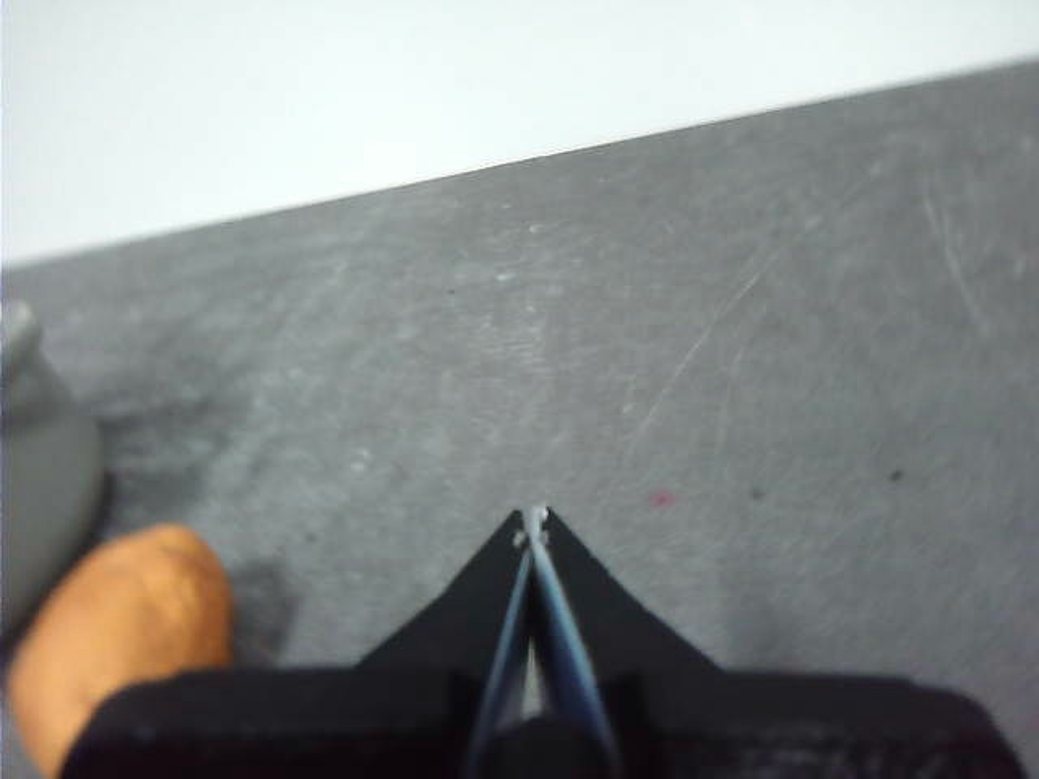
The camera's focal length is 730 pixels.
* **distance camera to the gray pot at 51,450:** 13.2 inches
